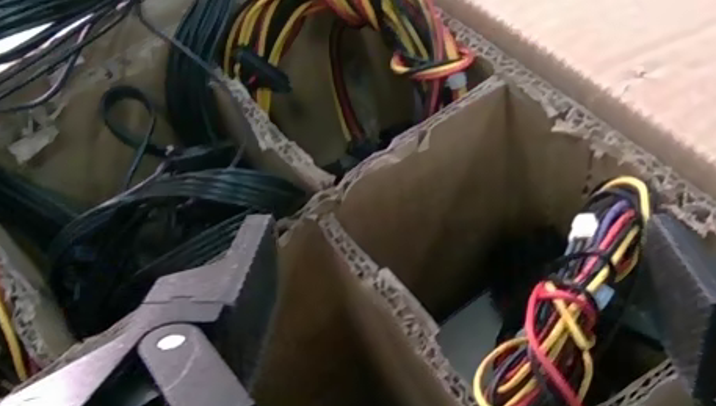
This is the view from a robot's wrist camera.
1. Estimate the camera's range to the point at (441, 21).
22.1 cm.
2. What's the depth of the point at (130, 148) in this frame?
25.7 cm.
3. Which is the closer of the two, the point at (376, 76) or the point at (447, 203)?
The point at (447, 203).
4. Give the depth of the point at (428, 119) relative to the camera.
20.9 cm.
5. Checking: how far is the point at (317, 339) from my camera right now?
22.9 cm.
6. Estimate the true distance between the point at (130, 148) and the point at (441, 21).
12.2 cm.
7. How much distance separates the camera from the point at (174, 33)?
25.1 cm.
